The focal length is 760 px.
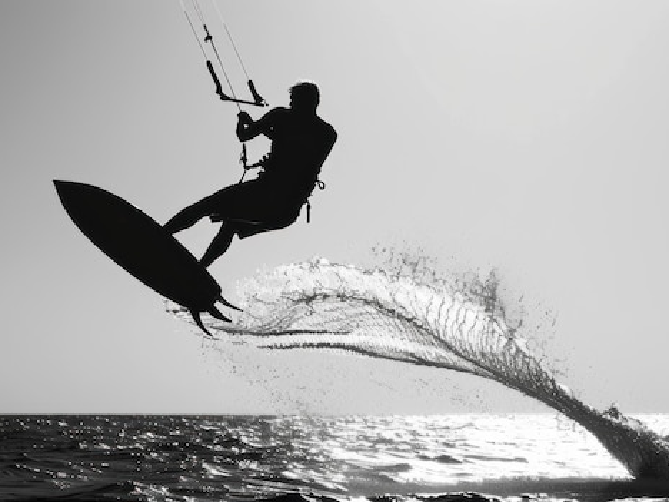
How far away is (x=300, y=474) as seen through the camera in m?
15.2

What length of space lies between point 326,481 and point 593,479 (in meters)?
5.51

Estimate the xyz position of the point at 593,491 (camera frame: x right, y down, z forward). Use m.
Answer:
(4.52, 4.20, 13.57)

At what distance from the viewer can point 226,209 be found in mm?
9934

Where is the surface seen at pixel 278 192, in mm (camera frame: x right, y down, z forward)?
(-726, -753, 9724)

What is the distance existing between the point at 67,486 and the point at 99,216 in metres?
5.07

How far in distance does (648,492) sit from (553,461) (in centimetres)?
776

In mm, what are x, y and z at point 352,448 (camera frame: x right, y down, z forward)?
(553, 6189, 23918)

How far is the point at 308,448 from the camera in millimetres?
23664

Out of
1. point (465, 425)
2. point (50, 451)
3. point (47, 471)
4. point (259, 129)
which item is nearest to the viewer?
point (259, 129)

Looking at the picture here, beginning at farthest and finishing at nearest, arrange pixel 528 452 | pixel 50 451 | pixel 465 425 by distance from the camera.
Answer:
pixel 465 425
pixel 528 452
pixel 50 451

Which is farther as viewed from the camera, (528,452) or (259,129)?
(528,452)

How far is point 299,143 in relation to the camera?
380 inches

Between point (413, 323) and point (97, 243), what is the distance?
6923 millimetres

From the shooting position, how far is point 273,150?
31.9ft

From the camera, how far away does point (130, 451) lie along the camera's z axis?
2103 cm

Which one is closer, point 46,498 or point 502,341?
point 46,498

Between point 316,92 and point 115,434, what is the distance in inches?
1087

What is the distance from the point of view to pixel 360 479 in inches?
571

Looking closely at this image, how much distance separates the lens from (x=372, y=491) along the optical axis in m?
12.7

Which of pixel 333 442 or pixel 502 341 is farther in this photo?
pixel 333 442

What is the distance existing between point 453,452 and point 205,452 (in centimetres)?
755

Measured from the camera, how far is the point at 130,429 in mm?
41013
